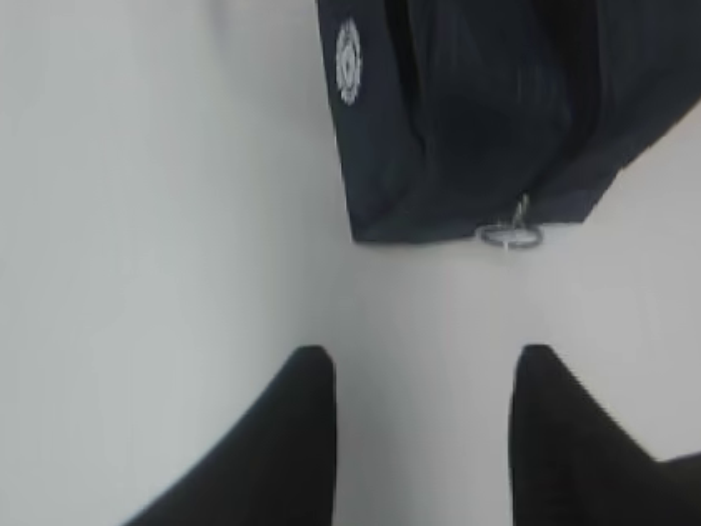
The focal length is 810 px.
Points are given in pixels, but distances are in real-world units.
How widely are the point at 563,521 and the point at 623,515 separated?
1.5 centimetres

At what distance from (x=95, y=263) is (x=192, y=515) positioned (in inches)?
10.73

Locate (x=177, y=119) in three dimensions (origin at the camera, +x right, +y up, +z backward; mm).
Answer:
(-72, 61, -347)

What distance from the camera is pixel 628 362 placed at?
343 mm

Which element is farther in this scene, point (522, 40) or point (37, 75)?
point (37, 75)

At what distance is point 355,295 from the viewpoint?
340 millimetres

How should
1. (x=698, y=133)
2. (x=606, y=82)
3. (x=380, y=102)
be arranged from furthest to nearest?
(x=698, y=133)
(x=380, y=102)
(x=606, y=82)

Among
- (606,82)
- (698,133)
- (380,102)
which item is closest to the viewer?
(606,82)

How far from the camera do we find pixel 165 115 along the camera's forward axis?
34.7 cm

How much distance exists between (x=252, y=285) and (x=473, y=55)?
0.172m

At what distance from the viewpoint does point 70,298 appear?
0.334m

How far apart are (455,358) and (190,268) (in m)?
0.114

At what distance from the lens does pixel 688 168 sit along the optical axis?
359 mm

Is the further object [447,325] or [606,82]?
[447,325]

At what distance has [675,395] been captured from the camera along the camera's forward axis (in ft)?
1.124

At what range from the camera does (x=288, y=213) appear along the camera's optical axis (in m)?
0.344

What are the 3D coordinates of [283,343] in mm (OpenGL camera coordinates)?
(-26, -32, -336)

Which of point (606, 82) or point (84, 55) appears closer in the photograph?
point (606, 82)

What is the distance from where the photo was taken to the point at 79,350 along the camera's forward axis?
1.089 feet

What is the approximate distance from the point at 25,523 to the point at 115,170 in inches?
5.35

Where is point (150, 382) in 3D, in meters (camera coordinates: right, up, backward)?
(-0.077, -0.046, -0.332)

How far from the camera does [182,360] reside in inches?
13.12

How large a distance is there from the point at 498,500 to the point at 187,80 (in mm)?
215
